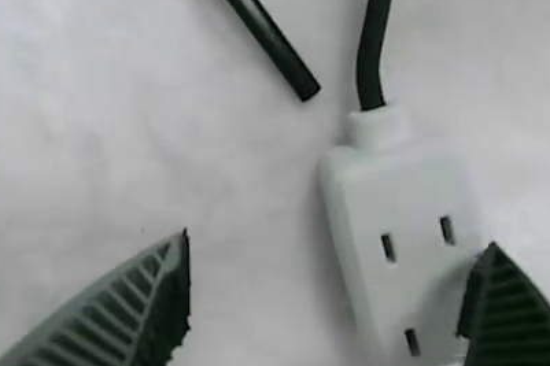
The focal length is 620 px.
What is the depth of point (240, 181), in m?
0.127
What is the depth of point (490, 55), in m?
0.116
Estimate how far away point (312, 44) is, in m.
0.116
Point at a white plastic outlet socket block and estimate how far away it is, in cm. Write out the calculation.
Location: (397, 188)
Edges: (338, 254), (479, 220)
Size in the image = √((479 − 338)² + (254 − 220)²) = 145 px
True size ≈ 2.8 cm
Depth = focal length × true size / size in the image = 620 × 2.8 / 145 = 12.0 cm
